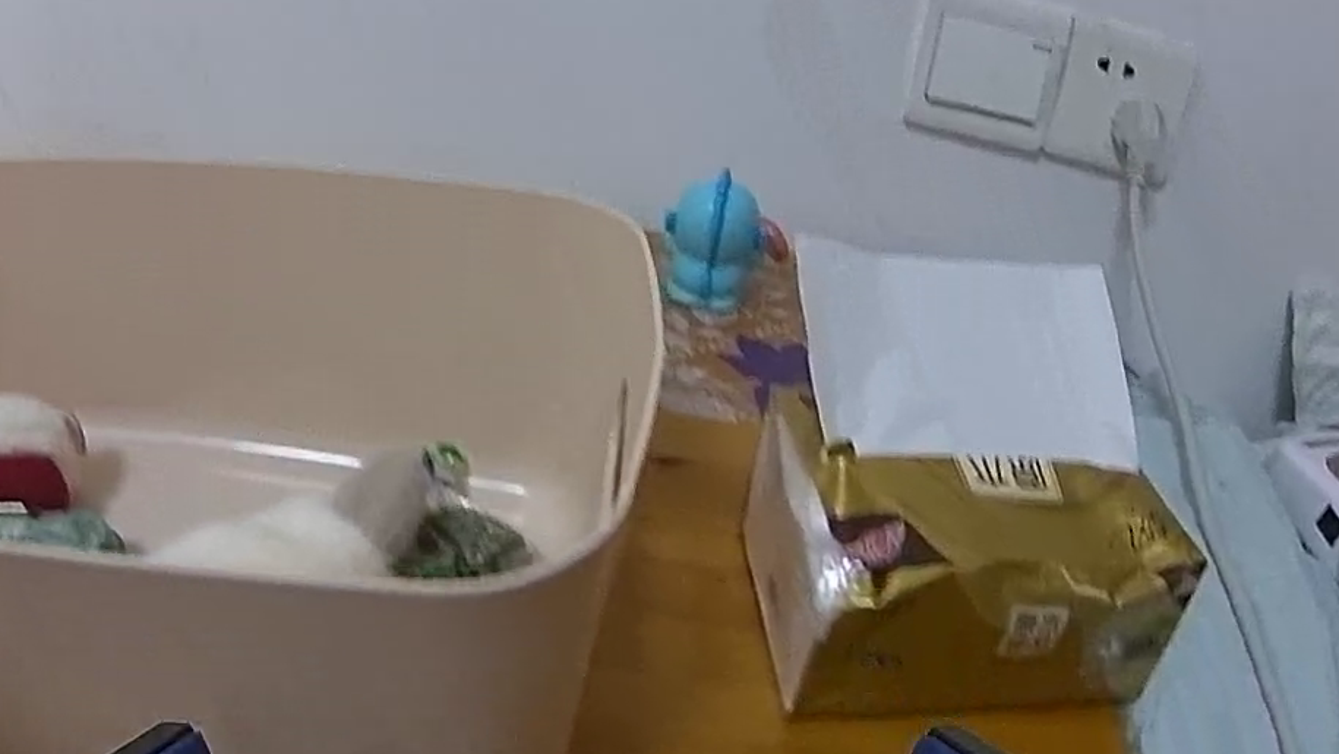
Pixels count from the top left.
> Imagine wiping the image blank with a sideways stroke beginning at the right border. Does the gold tissue box @ (938, 586) vanish ahead of the centre point?
yes
> Which side of the gold tissue box @ (938, 586) would you tap to send it toward the middle of the picture, right or left?
right
